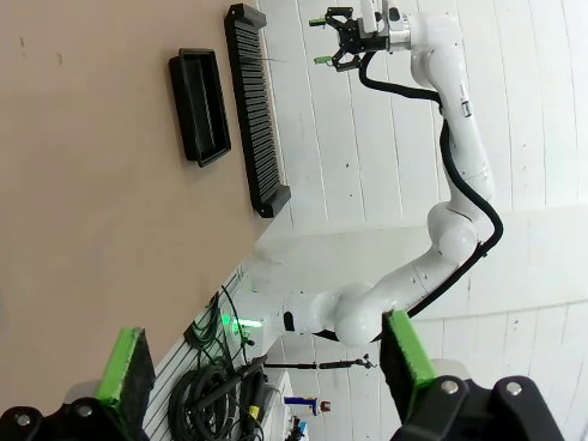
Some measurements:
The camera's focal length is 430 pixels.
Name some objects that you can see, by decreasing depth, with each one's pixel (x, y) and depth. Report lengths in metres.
- black slotted rack: [243, 23]; 0.920 m
- black tray: [196, 88]; 0.731 m

